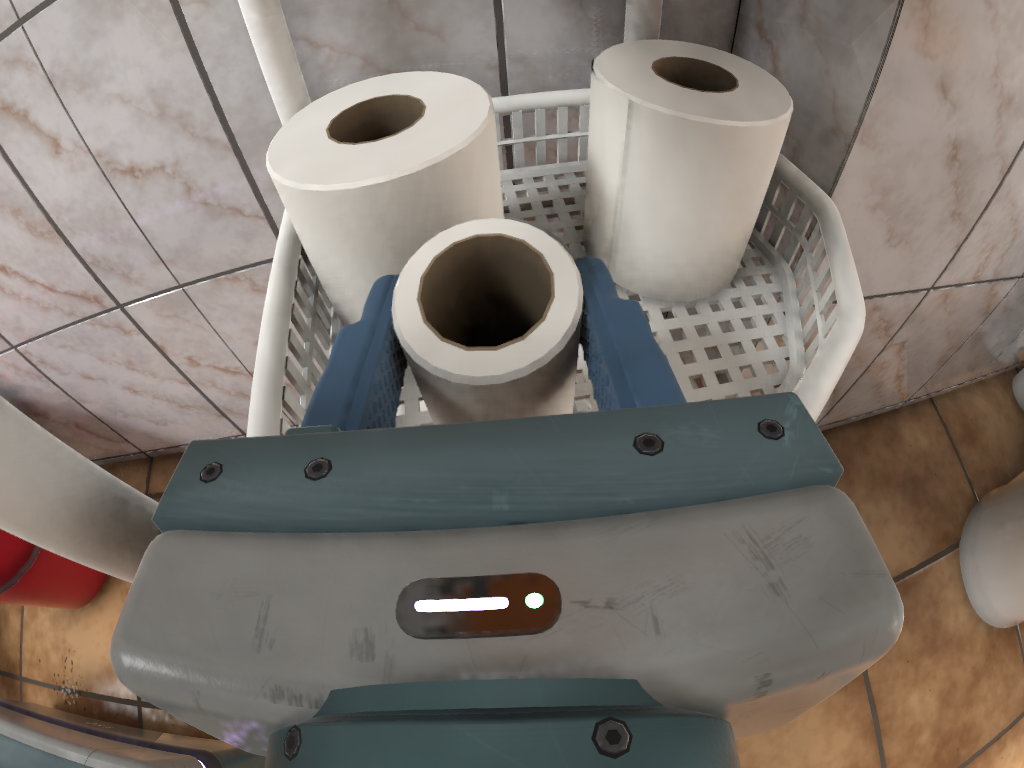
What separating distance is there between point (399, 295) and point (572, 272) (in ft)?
0.156

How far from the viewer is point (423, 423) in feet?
0.781

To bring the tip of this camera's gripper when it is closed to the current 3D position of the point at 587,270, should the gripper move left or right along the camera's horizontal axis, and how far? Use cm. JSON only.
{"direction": "right", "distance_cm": 2.9}

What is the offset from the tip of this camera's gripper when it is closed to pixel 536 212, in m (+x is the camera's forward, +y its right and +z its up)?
(0.152, 0.023, 0.081)

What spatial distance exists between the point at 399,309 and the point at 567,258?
0.158 feet

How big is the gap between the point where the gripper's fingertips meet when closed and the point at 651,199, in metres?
0.105

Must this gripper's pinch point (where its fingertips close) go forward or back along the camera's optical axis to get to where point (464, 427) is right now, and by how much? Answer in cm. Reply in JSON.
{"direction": "back", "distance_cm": 8.3}

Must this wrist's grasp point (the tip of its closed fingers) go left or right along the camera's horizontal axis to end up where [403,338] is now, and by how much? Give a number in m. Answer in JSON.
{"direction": "left", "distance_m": 0.021}

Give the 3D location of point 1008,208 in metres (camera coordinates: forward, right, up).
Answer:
(0.272, 0.444, 0.157)

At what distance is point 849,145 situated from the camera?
22.5cm

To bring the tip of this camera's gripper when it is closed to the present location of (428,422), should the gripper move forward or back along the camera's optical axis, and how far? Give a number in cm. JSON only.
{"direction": "forward", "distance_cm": 7.7}

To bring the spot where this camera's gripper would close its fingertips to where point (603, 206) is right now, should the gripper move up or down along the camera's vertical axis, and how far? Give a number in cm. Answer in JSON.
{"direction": "up", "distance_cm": 6.0}

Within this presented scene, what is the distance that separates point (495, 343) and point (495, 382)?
72mm

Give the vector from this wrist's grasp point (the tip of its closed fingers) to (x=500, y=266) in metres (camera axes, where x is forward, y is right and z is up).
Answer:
(-0.007, 0.003, 0.007)

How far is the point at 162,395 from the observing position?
550mm

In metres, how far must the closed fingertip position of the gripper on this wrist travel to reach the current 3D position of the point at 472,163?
0.055

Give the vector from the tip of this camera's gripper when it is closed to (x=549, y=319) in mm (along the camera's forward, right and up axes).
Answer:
(-35, 16, -14)

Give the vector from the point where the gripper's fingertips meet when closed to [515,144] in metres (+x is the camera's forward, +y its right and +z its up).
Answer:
(0.157, 0.009, 0.134)

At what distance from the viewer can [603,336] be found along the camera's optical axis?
0.118m

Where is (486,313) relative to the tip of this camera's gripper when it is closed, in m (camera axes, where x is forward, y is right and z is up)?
(0.013, -0.002, -0.005)
